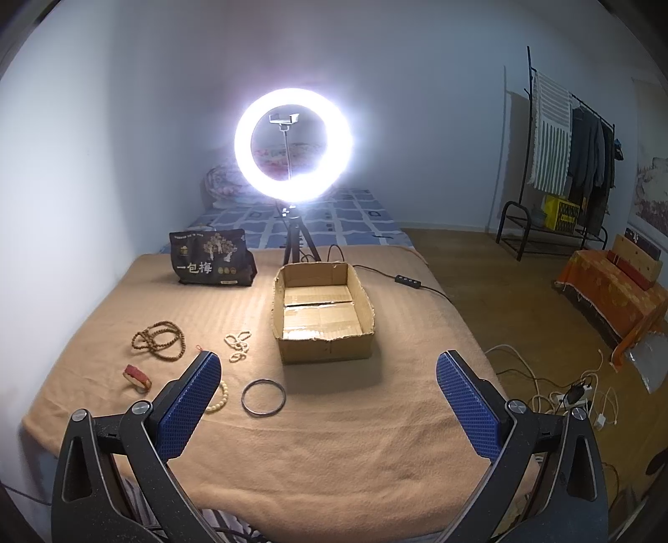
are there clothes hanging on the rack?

yes, there are several clothes hanging on it.

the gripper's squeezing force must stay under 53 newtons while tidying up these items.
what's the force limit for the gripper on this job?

under 53 newtons

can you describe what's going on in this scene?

a two-jawed gripper is held over a surface covered with a tan cloth, where a cardboard box, a dark printed bag and a few bracelet-like loops are laid out. behind them are a glowing light on a tripod and a bed with a blue patterned cover. off to the right there's a clothes rack and a small table with an orange cloth.

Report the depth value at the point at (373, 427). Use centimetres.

around 32.1 cm

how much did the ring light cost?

i can't tell the price of the ring light from a photo.

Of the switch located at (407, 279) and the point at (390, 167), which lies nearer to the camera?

the switch located at (407, 279)

